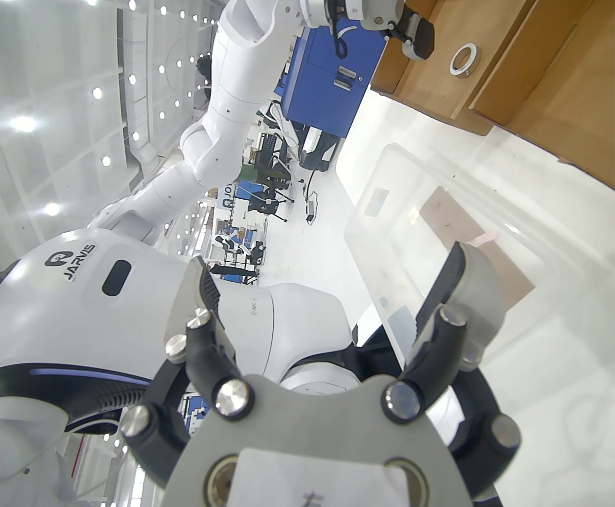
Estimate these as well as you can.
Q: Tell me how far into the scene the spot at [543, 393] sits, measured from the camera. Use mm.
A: 219 millimeters
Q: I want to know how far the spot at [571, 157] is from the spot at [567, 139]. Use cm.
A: 2.1 centimeters
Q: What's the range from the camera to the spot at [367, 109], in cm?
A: 64.2 centimeters
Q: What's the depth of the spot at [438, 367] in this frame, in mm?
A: 66 millimeters
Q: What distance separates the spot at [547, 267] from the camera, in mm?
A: 238 millimeters
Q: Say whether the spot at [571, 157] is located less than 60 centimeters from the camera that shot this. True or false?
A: true
